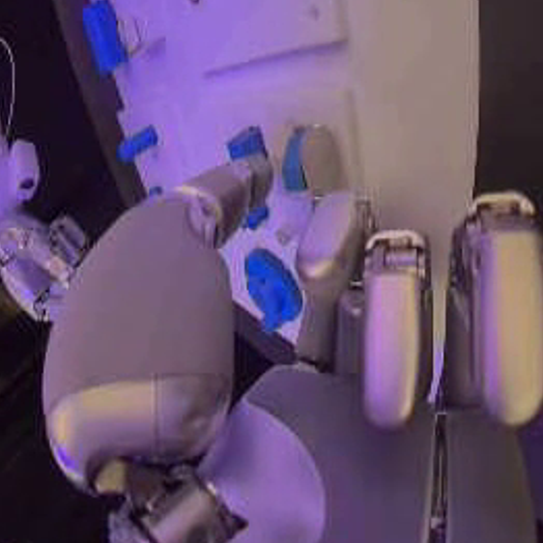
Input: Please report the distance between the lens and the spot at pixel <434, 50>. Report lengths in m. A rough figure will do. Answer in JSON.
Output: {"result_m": 0.07}
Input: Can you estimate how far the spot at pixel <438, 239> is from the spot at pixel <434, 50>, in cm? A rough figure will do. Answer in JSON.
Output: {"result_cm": 7}
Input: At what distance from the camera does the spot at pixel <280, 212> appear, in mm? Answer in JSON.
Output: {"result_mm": 183}
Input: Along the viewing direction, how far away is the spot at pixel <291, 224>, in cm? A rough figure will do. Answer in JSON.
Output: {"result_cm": 18}
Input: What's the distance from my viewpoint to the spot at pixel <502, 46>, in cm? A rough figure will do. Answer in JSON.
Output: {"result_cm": 6}
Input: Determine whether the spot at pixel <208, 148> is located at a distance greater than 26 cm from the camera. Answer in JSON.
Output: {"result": false}
